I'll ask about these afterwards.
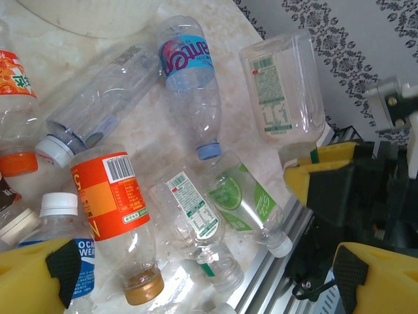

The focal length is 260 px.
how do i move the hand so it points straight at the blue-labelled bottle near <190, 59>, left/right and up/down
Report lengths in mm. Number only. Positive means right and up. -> (-21, +42)
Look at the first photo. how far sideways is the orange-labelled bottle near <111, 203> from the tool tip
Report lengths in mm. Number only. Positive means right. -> -88
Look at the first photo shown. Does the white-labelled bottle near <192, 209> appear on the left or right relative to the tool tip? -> left
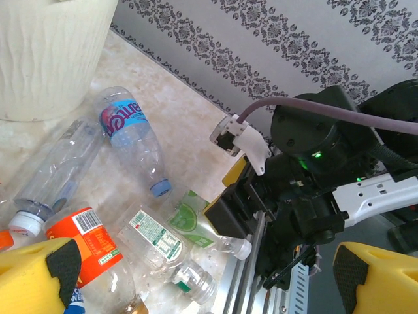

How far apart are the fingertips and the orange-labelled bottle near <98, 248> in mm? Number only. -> 241
